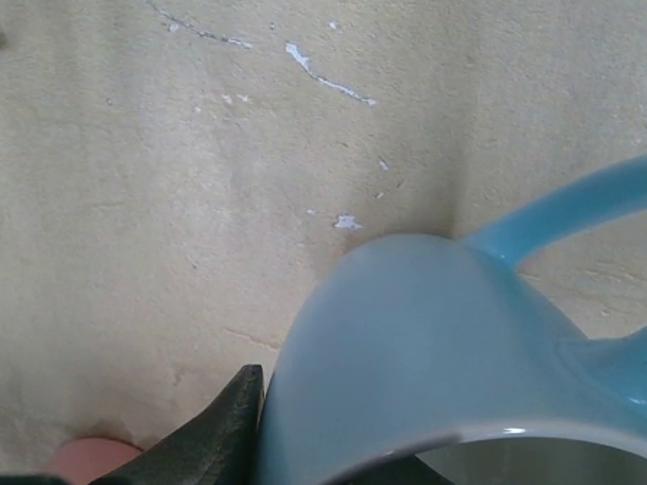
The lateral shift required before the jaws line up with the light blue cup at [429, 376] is 2.7 centimeters right.
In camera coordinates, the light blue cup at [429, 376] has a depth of 9.9 centimeters.
